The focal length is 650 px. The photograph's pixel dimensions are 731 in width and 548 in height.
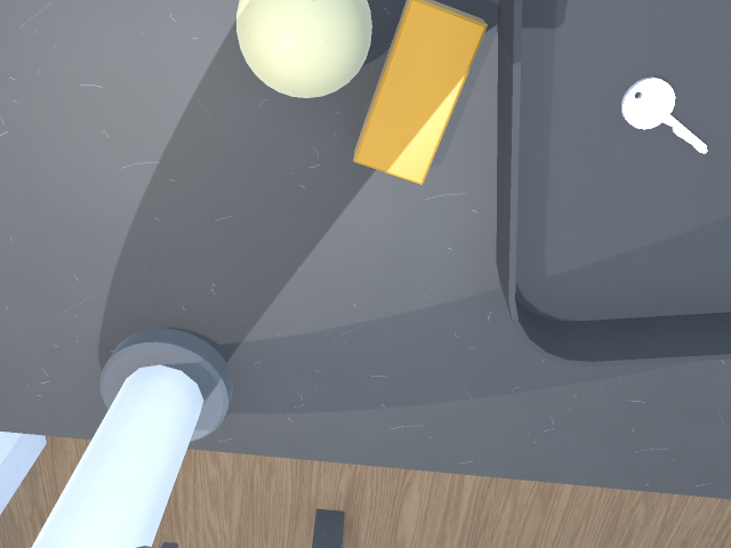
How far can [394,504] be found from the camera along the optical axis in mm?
1719

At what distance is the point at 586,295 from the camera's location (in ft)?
1.391

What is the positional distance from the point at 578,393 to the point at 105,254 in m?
0.340

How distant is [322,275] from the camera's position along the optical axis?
16.76 inches

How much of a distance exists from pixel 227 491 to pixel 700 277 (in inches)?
60.30

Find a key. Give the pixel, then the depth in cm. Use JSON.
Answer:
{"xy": [656, 109], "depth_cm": 36.2}

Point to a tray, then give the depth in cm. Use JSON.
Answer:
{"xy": [612, 182], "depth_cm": 38.6}

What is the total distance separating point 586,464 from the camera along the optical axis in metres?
0.499

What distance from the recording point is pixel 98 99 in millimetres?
374

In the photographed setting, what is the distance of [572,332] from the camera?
1.382ft

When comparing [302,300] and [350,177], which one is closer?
[350,177]

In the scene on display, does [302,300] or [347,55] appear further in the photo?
[302,300]

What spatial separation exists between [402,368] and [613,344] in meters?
0.142

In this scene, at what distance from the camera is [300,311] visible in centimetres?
43.9

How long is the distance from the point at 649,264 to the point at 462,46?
0.190 meters

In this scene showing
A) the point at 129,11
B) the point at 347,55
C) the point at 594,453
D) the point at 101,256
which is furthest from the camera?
the point at 594,453

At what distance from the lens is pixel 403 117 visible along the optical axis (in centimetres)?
34.8

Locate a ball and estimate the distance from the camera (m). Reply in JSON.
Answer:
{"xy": [304, 42], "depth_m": 0.292}

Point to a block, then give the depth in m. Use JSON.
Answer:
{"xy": [418, 88], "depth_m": 0.341}

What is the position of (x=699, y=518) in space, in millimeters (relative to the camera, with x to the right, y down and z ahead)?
(883, 647, 1714)

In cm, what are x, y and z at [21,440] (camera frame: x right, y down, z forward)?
(-80.0, 38.6, 150.7)
